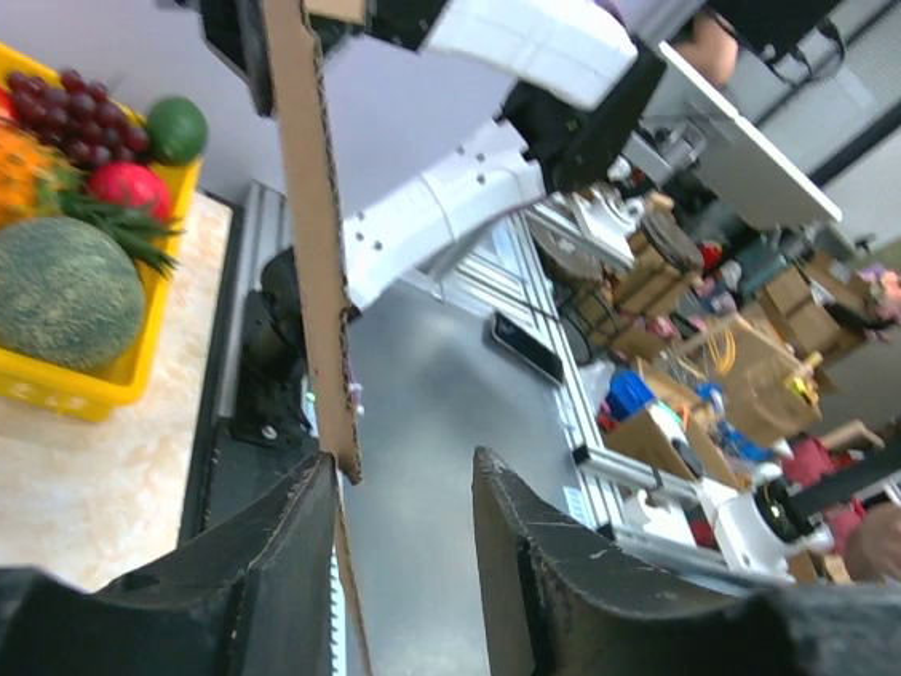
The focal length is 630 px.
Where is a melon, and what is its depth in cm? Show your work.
Pixel: (58, 291)
Edge pixels: (36, 356), (81, 223)
Span in pixels = sqrt((81 - 36)^2 + (356 - 223)^2) = 140 px
Real span: about 10.0 cm
Depth = focal length * real span / span in pixels = 630 * 10.0 / 140 = 45.0 cm
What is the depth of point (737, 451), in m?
2.925
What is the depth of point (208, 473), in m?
0.538
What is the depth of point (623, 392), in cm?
277.6
